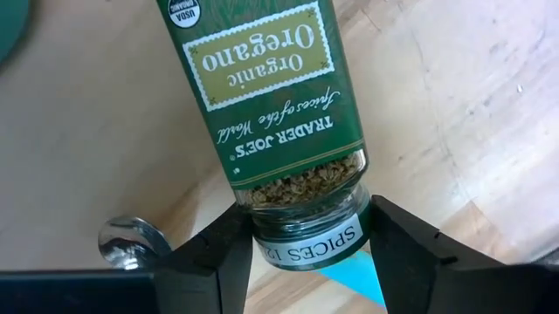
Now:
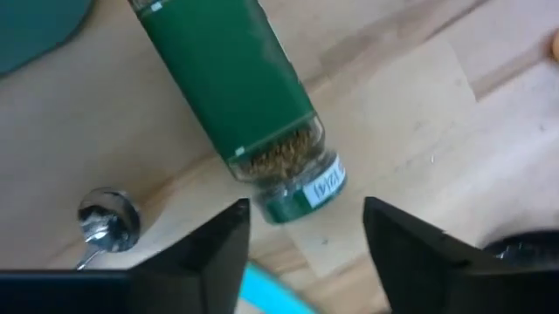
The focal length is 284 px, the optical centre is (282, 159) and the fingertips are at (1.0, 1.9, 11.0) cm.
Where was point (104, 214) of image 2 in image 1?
[127, 246]
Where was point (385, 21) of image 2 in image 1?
out of view
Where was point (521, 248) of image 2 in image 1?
out of view
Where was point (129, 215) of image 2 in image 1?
[155, 243]
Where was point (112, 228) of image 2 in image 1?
[142, 259]
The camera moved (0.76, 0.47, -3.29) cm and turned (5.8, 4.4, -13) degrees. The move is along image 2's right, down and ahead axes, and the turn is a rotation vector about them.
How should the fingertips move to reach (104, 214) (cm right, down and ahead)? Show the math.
Match in image 1: (127, 246)
Lens distortion: small
With the camera's turn undone = (127, 246) rotated by (-5.8, -4.4, 13) degrees = (71, 240)
Disparity in x = 71 - 104 = -33 px
Pixels from centre = 71 - 282 = -211 px
Depth = (focal length * move right - pixels from centre * move ahead) / disparity = (284 * 0.76 - (-211) * (-3.29)) / (-33) = (215.84 - 694.19) / (-33) = -478.35 / (-33) = 14.5 cm
Right of the camera = (x - centre x) * depth / focal length = (104 - 282) * 14.5 / 284 = -9.1 cm
Down from the camera = (y - centre y) * depth / focal length = (214 - 159) * 14.5 / 284 = 2.8 cm
Offset = (right, down, depth) - fingertips = (-9.1, 2.8, 14.5) - (1.0, 1.9, 11.0) = (-10.1, 0.9, 3.5) cm
Between the fingers? no
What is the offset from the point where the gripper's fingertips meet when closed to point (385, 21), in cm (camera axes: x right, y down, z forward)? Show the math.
Match in image 1: out of view, so can't triangulate
Estimated depth ≈ 14.3 cm
Right of the camera = (x - centre x) * depth / focal length = (385 - 282) * 14.3 / 284 = 5.2 cm
Down from the camera = (y - centre y) * depth / focal length = (21 - 159) * 14.3 / 284 = -6.9 cm
Offset = (right, down, depth) - fingertips = (5.2, -6.9, 14.3) - (1.0, 1.9, 11.0) = (4.2, -8.8, 3.3) cm
Between the fingers? no
